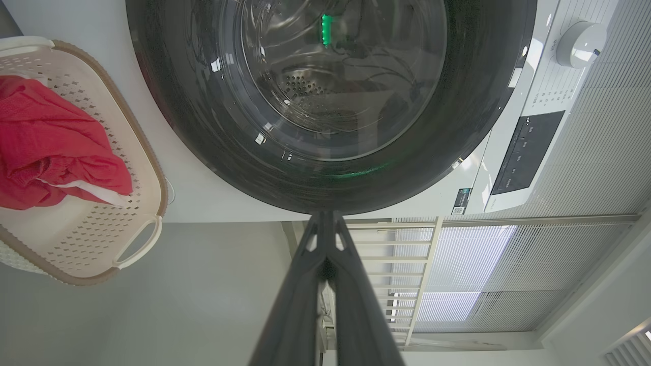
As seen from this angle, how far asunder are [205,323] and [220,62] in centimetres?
86.2

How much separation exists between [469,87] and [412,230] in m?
1.52

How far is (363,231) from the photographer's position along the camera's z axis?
69.89 inches

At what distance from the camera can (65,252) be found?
371 millimetres

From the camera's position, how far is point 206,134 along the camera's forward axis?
0.39 metres

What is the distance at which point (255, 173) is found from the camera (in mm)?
431

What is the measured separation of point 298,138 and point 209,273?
0.69m

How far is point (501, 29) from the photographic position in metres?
0.27

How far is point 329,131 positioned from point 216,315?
86.6 centimetres

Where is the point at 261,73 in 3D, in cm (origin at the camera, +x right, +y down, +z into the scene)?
(-10.2, -19.0, 38.5)

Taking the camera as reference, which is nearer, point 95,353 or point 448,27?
point 448,27

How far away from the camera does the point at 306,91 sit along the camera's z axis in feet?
1.34

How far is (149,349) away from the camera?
596 millimetres

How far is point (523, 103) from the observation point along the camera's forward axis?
0.34 meters

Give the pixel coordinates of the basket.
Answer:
(102, 203)

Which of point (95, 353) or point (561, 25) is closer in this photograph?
point (561, 25)

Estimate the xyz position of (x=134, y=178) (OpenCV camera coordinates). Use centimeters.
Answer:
(-35.7, -3.1, 44.6)

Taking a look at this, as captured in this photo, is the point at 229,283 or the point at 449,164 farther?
the point at 229,283
